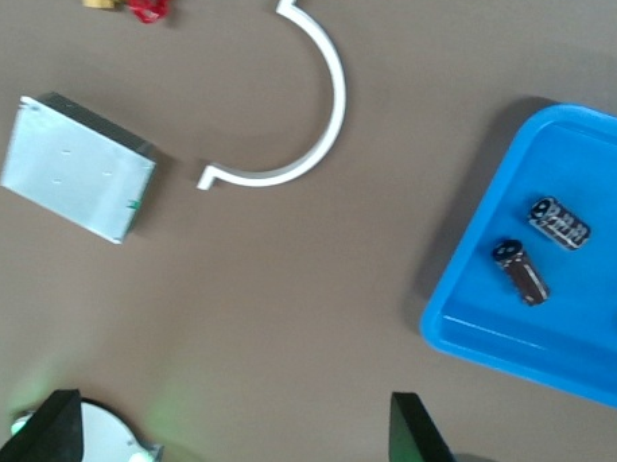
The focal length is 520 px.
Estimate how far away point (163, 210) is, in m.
0.537
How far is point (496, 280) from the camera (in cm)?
52.0
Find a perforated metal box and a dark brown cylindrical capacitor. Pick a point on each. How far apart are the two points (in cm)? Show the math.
Perforated metal box: pixel (77, 163), depth ≈ 48.5 cm
Dark brown cylindrical capacitor: pixel (511, 256), depth ≈ 47.8 cm
Offset in the image plane ≈ 41.0 cm
Depth offset = 48.5 - 47.8 = 0.7 cm
Total distance = sqrt(offset in the image plane^2 + depth offset^2) = sqrt(41.0^2 + 0.7^2) = 41.0 cm
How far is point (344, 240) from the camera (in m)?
0.525
